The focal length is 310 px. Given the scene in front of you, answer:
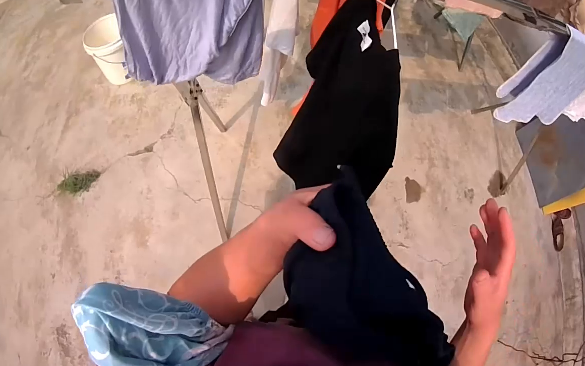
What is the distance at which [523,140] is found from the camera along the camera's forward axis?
68.01 inches

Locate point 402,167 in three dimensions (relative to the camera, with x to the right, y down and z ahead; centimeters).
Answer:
(60.5, -8.4, 162.0)

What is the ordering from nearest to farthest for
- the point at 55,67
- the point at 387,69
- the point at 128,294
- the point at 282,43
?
the point at 128,294, the point at 387,69, the point at 282,43, the point at 55,67

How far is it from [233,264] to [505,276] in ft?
1.038

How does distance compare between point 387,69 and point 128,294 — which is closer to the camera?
point 128,294

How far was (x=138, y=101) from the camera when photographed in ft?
5.163

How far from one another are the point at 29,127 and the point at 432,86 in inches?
104.50

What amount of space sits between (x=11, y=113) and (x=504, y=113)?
263.4 centimetres

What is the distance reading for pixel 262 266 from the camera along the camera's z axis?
0.306 m

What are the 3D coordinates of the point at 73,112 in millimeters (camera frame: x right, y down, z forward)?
(-1319, -431, 1495)

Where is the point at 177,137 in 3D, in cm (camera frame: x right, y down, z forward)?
(-59.7, -24.0, 153.0)

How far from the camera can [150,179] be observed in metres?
1.422

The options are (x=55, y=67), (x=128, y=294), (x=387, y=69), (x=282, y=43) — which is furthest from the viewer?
(x=55, y=67)

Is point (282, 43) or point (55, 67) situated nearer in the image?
point (282, 43)

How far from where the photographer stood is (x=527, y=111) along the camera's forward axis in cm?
72.1

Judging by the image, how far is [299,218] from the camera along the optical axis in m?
0.222

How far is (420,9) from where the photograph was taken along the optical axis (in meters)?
2.070

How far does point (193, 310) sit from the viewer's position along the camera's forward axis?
249 mm

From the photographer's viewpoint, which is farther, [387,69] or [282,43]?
[282,43]

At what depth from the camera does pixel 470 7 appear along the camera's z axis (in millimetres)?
888

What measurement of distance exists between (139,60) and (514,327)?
2125 mm

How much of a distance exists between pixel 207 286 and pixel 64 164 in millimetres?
1569

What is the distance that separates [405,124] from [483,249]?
1478 mm
